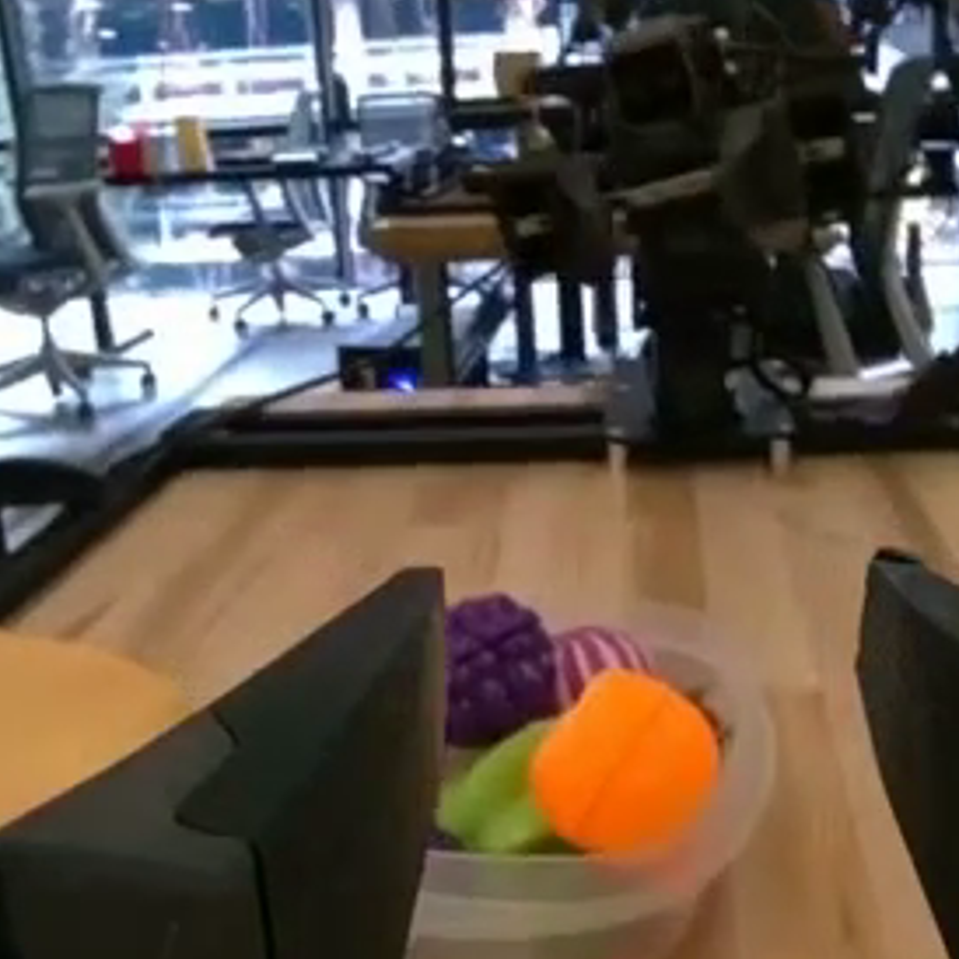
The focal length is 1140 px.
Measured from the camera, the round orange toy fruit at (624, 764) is 0.312 m away.
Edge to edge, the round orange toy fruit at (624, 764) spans 0.046 m.
